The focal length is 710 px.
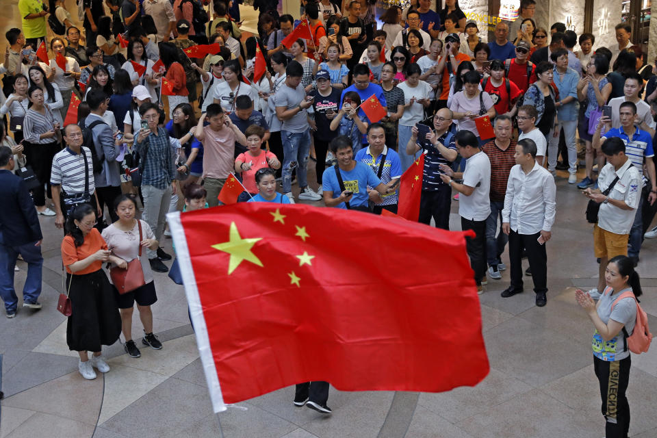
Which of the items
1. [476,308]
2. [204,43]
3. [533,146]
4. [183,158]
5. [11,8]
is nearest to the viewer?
[476,308]

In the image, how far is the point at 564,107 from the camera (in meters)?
11.7

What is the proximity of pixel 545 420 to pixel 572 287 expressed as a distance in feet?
9.69

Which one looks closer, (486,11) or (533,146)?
(533,146)

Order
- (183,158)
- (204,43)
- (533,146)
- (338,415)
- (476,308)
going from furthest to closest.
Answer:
(204,43)
(183,158)
(533,146)
(338,415)
(476,308)

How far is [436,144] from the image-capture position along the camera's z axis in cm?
848

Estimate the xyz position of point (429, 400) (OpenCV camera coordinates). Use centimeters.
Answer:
(90, 161, 632)

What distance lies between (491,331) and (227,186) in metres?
3.17

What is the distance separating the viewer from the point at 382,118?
10.4m

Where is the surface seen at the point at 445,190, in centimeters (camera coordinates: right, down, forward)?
(145, -35, 878)

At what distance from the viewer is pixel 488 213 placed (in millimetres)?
8188

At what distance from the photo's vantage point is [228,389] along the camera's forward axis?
432 centimetres

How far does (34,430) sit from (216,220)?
309 cm

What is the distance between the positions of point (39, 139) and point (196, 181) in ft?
8.82

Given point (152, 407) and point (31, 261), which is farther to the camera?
point (31, 261)

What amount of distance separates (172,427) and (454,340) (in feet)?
9.53

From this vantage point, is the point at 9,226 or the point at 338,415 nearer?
the point at 338,415

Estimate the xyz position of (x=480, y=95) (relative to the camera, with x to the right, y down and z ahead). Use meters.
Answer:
(2.23, -1.81, 10.42)

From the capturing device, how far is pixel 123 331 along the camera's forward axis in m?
7.16

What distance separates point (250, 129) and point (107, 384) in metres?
3.52

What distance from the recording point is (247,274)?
4.40 meters

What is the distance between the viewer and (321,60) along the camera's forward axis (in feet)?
43.6

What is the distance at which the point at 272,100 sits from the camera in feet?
36.4
